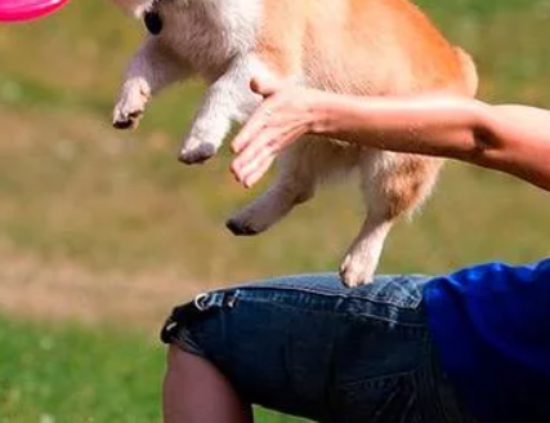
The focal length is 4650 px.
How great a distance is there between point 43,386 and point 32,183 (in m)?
13.2

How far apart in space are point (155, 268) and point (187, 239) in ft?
4.63

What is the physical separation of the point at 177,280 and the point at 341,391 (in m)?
18.4

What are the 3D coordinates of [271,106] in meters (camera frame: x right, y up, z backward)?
(-0.01, 0.20, -8.91)

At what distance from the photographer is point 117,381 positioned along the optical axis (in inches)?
799

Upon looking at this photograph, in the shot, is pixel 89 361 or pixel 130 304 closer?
pixel 89 361

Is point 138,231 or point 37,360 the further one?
point 138,231

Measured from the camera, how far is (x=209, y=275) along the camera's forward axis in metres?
28.9

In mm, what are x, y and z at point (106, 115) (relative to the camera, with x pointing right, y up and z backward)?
(-1276, 726, -35177)

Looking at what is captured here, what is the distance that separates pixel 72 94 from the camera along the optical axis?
1416 inches

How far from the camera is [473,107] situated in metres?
9.18

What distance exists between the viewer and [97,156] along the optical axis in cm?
3358

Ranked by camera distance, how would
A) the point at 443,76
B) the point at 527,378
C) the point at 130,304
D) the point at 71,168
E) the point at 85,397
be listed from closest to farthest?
the point at 527,378 → the point at 443,76 → the point at 85,397 → the point at 130,304 → the point at 71,168

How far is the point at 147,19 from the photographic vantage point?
11.7 meters

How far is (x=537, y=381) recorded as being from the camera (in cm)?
990

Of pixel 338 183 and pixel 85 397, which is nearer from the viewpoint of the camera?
pixel 338 183

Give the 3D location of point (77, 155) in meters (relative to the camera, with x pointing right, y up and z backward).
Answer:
(-1.42, 0.40, -33.46)

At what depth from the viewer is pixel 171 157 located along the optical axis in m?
34.0

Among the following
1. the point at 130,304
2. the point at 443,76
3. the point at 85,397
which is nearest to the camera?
the point at 443,76

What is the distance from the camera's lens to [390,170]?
1205cm

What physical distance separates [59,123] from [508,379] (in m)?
24.9

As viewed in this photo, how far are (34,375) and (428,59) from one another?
7.92 m

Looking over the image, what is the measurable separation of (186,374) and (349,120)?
1.53 m
